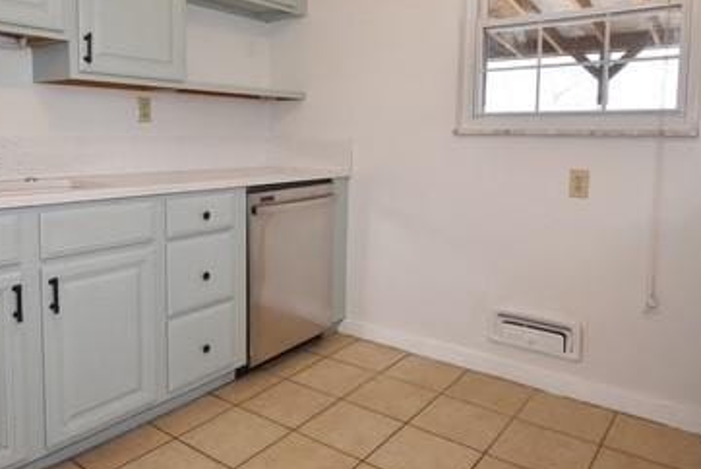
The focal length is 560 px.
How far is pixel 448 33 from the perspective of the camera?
2.61 metres

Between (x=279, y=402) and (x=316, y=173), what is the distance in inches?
43.6

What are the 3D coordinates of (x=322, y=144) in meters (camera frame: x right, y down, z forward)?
(-0.16, -0.51, 3.07)

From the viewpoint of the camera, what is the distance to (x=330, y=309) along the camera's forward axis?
304 cm

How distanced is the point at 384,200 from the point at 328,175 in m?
0.32

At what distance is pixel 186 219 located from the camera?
218 cm

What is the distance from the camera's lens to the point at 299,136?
124 inches

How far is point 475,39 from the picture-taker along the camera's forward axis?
8.40 feet

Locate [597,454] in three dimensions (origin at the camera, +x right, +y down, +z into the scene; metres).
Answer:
(0.87, 0.77, 2.16)

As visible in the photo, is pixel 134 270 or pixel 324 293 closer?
pixel 134 270

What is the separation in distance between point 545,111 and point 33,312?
2.13 m

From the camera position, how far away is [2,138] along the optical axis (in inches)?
83.0

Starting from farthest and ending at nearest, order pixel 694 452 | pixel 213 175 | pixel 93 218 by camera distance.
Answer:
pixel 213 175 → pixel 694 452 → pixel 93 218

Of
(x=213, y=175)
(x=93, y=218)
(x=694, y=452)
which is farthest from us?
(x=213, y=175)

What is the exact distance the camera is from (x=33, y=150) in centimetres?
222

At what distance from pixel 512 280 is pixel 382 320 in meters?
0.76

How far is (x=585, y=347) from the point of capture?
98.5 inches

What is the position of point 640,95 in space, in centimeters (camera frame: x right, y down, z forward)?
(114, -56, 227)

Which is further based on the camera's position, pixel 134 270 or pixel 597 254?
pixel 597 254

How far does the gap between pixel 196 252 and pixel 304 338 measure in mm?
861

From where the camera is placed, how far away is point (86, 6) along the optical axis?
1.99 m

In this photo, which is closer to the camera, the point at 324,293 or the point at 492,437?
the point at 492,437

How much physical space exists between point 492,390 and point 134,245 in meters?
1.66
